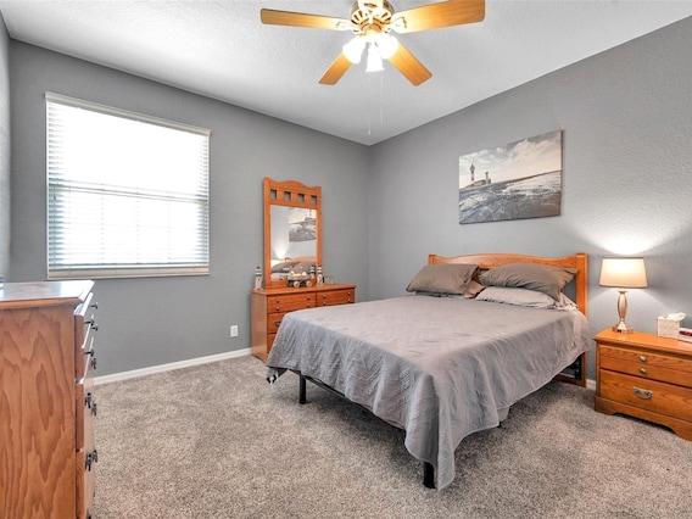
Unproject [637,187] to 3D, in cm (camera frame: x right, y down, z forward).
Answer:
(228, -56, 242)

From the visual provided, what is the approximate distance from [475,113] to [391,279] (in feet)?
7.65

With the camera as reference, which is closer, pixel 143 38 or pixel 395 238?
pixel 143 38

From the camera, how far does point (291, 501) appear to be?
1.48 meters

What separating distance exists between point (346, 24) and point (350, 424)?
2449 mm

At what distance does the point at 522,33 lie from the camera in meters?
2.35

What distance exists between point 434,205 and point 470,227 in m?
0.60

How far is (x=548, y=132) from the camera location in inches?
115

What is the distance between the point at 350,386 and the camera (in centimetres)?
183

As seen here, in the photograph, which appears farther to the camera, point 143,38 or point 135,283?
point 135,283

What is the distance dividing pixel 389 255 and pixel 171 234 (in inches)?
108

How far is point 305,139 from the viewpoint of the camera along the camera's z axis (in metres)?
4.20

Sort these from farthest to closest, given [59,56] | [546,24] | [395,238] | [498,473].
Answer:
[395,238] > [59,56] > [546,24] > [498,473]

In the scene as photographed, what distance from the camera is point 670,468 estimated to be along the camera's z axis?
159 centimetres

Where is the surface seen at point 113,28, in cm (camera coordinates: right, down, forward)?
(-166, -166, 241)

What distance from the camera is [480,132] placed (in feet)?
11.4

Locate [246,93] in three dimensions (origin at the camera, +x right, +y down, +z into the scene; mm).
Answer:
(-995, -1682, 3331)

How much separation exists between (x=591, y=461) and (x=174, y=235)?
12.0 feet

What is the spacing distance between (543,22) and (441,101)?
1.29 m

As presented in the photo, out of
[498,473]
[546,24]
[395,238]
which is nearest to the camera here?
[498,473]

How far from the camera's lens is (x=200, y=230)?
3.44m

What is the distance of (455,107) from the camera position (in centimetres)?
361
